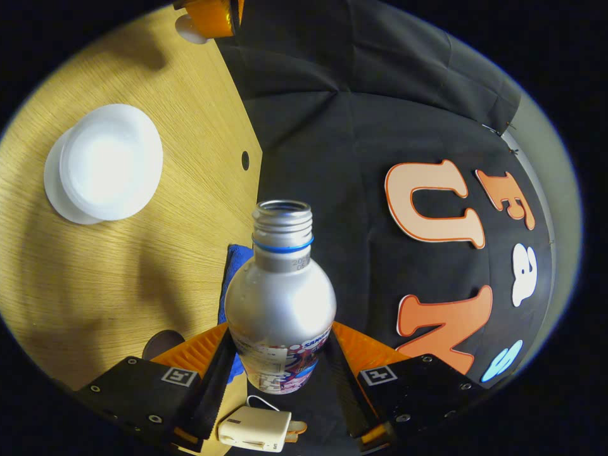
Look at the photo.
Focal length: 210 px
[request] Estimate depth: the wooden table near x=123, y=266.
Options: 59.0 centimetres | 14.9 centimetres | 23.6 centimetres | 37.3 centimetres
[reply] 14.9 centimetres
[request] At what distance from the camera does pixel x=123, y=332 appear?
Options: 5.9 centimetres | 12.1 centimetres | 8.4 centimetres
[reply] 12.1 centimetres
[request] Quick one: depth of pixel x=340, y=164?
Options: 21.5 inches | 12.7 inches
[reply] 21.5 inches
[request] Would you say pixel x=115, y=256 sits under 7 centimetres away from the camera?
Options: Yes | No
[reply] No
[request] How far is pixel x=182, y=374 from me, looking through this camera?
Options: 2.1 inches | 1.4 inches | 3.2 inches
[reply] 2.1 inches
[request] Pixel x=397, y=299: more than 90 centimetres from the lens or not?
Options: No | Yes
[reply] No
